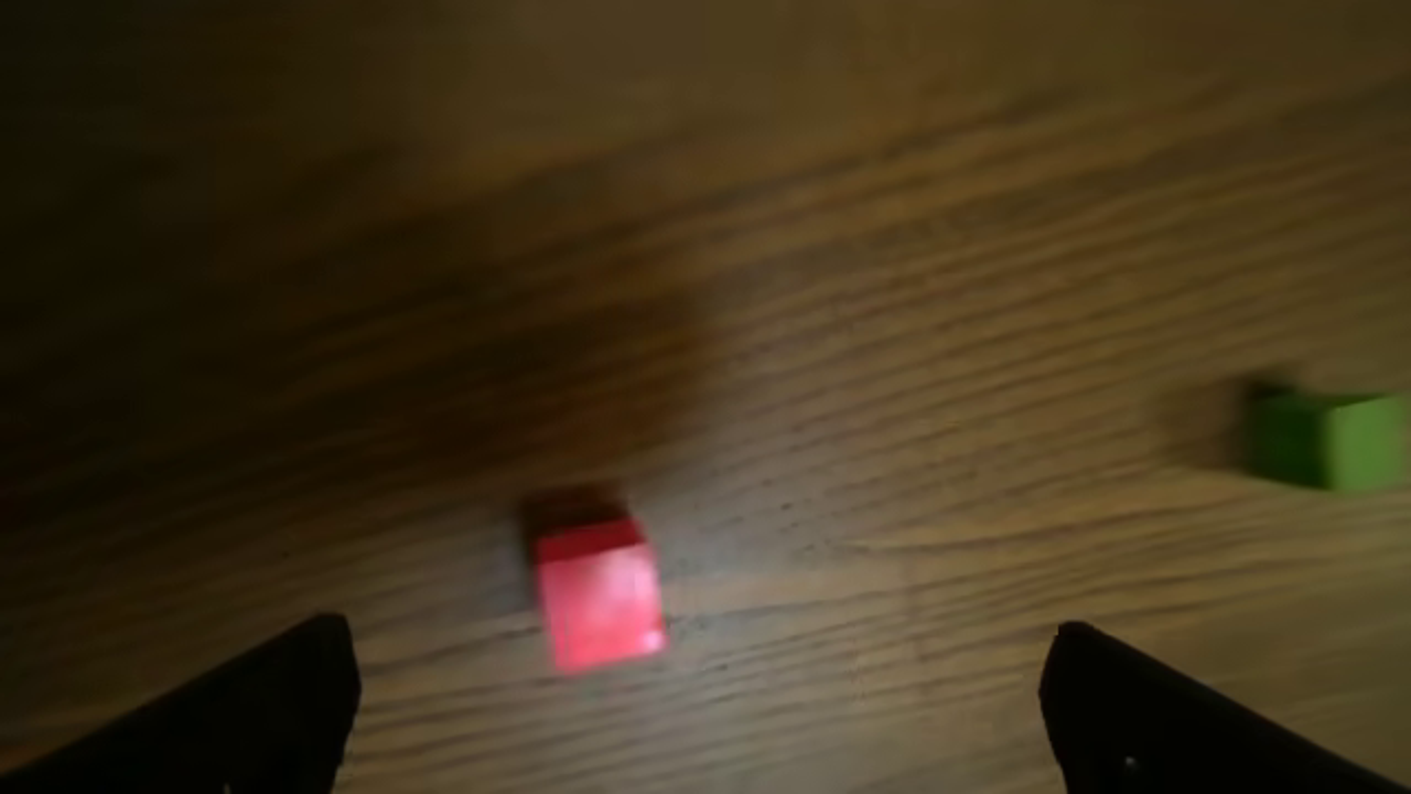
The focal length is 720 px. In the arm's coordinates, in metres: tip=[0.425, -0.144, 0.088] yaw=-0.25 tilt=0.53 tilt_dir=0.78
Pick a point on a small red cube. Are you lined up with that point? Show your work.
Small red cube: at (600, 587)
Going straight down, the gripper lands at: (621, 544)
Error right in the image ≈ -0.005 m
Error up in the image ≈ -0.009 m
Image right, in the arm's axes = (cos(yaw), sin(yaw)) = (cos(-0.25), sin(-0.25)) = (0.969, -0.247)
Image up, in the arm's axes = (-sin(yaw), cos(yaw)) = (0.247, 0.969)
Move = error right * image right + error up * image up = -0.005 * (0.969, -0.247) + (-0.009) * (0.247, 0.969) = (-0.007, -0.007) m
New position = tip + move = (0.425, -0.144) + (-0.007, -0.007) = (0.418, -0.151) m
Distance to move = sqrt((-0.007)^2 + (-0.007)^2) = 0.010 m
Lined up (within 0.02 m)? 0.010 < 0.02, so yes
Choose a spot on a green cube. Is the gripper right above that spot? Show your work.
Green cube: at (1326, 437)
Going straight down, the gripper lands at: (621, 544)
Error right in the image ≈ 0.208 m
Error up in the image ≈ 0.023 m
Image right, in the arm's axes = (cos(yaw), sin(yaw)) = (cos(-0.25), sin(-0.25)) = (0.969, -0.247)
Image up, in the arm's axes = (-sin(yaw), cos(yaw)) = (0.247, 0.969)
Move = error right * image right + error up * image up = 0.208 * (0.969, -0.247) + 0.023 * (0.247, 0.969) = (0.207, -0.029) m
New position = tip + move = (0.425, -0.144) + (0.207, -0.029) = (0.632, -0.173) m
Distance to move = sqrt(0.207^2 + (-0.029)^2) = 0.209 m
Lined up (within 0.02 m)? 0.209 >= 0.02, so no
